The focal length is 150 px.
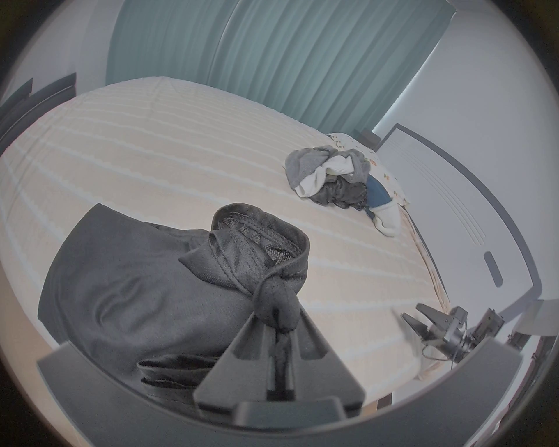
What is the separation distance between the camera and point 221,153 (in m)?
0.33

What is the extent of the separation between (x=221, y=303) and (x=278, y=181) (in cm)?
29.4

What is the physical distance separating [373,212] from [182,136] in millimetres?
604

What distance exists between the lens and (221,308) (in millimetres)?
131

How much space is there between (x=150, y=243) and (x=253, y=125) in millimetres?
579

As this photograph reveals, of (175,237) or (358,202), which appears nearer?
(175,237)

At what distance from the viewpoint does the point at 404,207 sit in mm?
758

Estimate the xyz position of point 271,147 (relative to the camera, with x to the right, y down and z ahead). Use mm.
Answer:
(-25, -255, 471)

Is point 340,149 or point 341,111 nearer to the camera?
point 340,149

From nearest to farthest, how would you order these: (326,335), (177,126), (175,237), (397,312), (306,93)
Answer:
(175,237) < (326,335) < (397,312) < (177,126) < (306,93)

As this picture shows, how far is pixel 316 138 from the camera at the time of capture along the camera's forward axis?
83.8 centimetres

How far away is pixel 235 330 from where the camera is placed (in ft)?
0.41

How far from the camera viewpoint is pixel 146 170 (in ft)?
0.70

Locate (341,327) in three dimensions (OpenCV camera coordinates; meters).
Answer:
(0.098, 0.163, 0.198)

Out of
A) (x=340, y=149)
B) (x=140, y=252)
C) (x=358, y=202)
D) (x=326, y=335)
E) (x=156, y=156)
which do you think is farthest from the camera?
(x=340, y=149)

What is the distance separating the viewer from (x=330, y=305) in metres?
0.22

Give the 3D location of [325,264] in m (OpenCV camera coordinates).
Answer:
(0.085, 0.076, 0.264)

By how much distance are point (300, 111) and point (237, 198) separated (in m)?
1.46

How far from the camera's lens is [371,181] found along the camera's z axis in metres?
0.44

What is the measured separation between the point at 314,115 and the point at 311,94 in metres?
0.20

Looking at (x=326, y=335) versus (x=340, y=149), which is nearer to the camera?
(x=326, y=335)

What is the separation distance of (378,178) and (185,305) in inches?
35.29

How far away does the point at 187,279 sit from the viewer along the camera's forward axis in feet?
0.47
